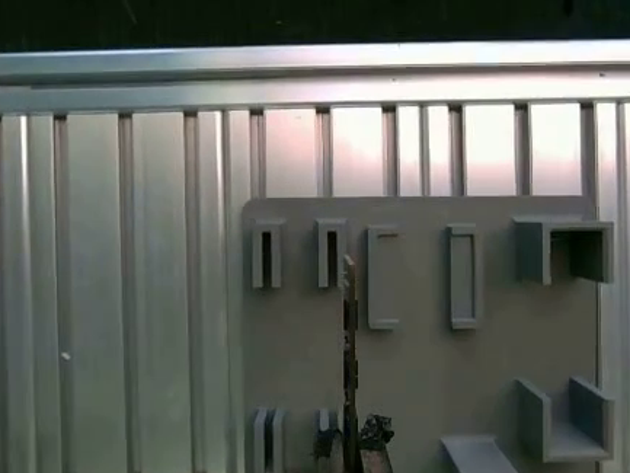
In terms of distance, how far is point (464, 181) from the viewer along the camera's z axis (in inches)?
13.49

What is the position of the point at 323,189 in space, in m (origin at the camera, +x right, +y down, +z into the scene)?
(0.005, -0.028, 0.345)

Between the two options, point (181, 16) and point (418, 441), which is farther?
point (181, 16)

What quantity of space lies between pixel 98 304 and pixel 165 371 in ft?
0.186

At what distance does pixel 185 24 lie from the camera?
110.6 centimetres

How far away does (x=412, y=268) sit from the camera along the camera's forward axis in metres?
0.339

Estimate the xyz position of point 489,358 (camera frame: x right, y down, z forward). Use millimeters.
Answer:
(103, 72, 343)

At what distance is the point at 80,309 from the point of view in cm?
34.5

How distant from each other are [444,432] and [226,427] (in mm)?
130

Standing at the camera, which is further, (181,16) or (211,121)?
(181,16)

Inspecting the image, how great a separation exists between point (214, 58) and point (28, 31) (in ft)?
3.151

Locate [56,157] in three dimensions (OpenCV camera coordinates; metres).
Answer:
(-0.156, -0.047, 0.343)

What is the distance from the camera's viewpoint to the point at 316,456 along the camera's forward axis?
0.343 metres

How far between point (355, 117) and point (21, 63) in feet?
0.665

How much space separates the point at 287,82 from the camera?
0.341 metres

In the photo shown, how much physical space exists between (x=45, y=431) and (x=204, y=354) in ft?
0.353

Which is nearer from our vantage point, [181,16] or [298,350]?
[298,350]

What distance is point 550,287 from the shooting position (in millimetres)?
341

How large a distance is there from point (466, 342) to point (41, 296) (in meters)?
0.254

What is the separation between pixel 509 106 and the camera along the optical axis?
1.123ft

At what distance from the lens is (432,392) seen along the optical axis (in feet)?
1.128
